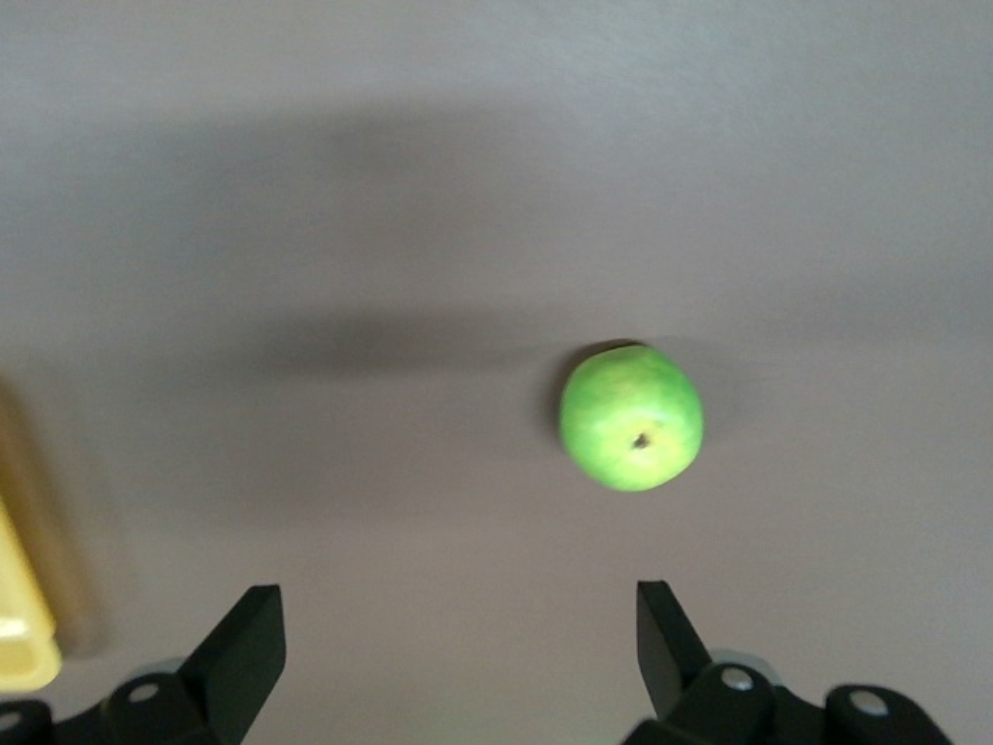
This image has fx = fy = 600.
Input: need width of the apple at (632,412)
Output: Around 76 mm across.
